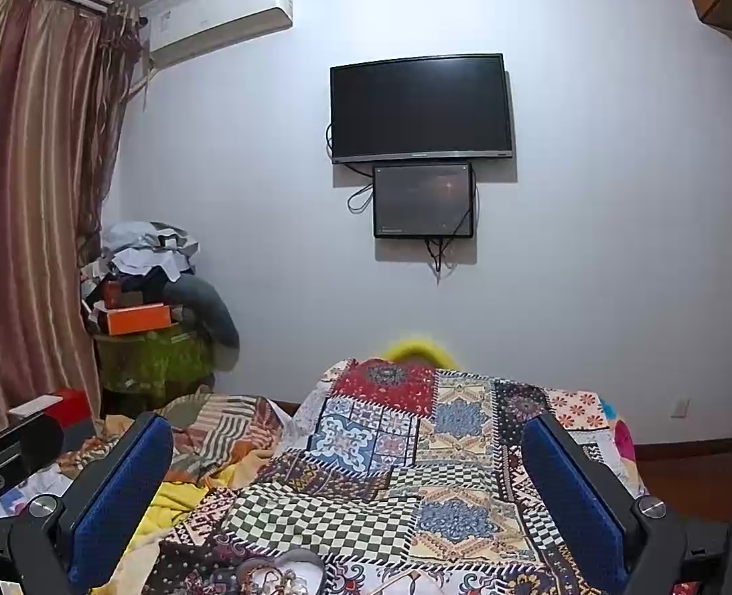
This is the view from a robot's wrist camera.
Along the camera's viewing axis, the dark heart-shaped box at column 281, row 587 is 0.36 m out.
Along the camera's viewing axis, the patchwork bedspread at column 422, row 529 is 0.48 m out.
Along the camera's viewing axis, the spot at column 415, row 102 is 1.52 m out.
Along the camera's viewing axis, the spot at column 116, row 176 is 2.03 m out.
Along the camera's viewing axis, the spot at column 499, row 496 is 0.64 m out.
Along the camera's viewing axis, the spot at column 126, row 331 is 1.51 m out.
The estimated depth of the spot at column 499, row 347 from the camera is 1.64 m.
